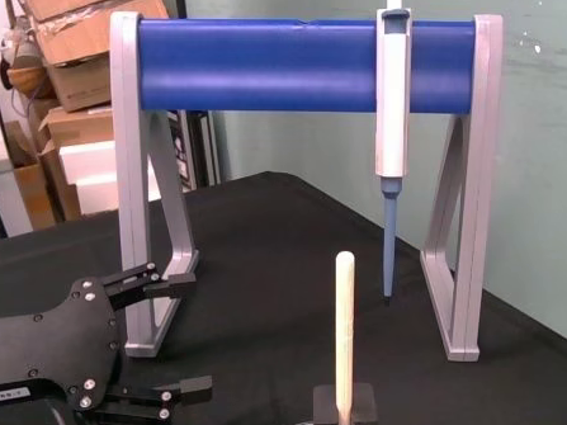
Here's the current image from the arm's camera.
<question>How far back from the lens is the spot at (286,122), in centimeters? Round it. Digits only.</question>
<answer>133</answer>
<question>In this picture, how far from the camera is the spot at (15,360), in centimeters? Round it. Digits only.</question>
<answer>28</answer>
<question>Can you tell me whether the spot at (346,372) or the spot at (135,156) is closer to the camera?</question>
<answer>spot at (346,372)</answer>
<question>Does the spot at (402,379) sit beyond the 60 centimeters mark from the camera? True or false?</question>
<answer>false</answer>
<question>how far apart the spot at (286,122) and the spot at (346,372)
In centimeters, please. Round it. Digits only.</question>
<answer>121</answer>
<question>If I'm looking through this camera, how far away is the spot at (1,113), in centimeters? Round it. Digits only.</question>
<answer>228</answer>
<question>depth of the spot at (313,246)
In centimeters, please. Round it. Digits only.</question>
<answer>61</answer>
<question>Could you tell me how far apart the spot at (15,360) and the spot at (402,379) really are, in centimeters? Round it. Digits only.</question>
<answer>29</answer>
